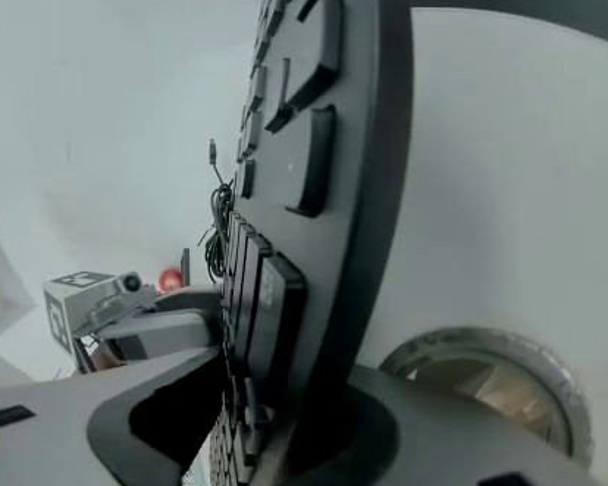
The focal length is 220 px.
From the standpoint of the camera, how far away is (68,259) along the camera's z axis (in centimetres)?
39.9

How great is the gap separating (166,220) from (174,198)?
6.9 cm

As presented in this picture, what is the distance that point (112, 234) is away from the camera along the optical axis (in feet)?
1.418

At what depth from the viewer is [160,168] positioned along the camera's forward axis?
0.402m

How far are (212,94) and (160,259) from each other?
46.9 centimetres

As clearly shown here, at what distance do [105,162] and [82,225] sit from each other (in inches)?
7.59

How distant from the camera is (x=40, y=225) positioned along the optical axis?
1.004 feet

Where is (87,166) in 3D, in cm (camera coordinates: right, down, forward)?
(-44.5, -16.7, 31.0)

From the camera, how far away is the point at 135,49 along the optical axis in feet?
0.778

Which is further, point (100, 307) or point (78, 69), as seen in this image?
point (78, 69)

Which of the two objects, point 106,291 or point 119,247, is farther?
point 119,247

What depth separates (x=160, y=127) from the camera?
1.149ft

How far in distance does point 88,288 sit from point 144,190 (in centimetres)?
37.0

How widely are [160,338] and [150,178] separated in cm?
43.5

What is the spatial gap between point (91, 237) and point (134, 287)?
17.54 inches

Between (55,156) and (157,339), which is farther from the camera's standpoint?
(55,156)

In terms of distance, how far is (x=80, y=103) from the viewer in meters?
0.234

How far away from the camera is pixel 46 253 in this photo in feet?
1.152

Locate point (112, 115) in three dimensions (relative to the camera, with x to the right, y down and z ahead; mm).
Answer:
(-351, -253, 284)

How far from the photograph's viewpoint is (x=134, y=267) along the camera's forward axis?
53.1cm

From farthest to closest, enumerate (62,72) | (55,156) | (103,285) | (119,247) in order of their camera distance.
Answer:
(119,247) → (55,156) → (62,72) → (103,285)

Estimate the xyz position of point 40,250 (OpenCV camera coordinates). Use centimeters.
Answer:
(-70.4, 2.6, 33.6)

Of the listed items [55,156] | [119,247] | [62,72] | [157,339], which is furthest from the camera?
[119,247]
